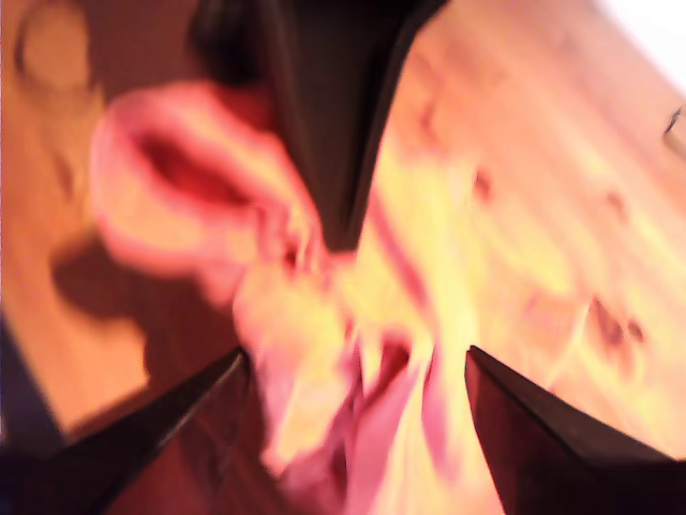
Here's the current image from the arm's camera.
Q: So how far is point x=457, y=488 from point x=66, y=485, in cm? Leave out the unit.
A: 21.0
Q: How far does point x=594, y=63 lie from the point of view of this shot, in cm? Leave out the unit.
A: 58.5
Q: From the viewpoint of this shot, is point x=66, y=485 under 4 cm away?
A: No
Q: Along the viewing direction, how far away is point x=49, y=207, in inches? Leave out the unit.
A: 9.0
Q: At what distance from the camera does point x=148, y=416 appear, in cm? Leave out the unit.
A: 9.3
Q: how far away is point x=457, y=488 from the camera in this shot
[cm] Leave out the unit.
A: 23.4
